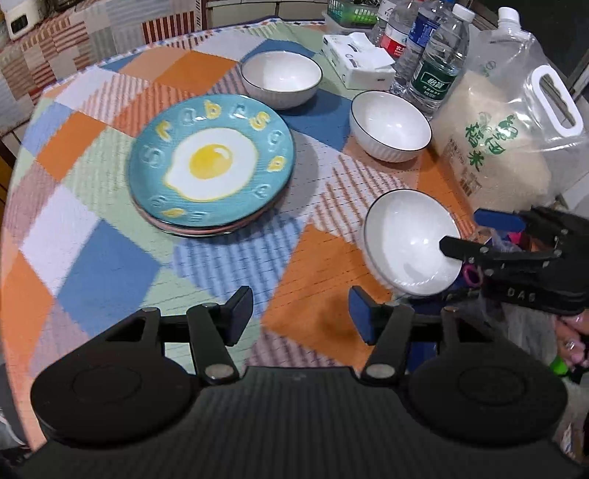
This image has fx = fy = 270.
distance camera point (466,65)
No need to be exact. Around 28 cm
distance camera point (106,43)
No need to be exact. Around 81 cm
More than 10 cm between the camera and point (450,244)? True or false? True
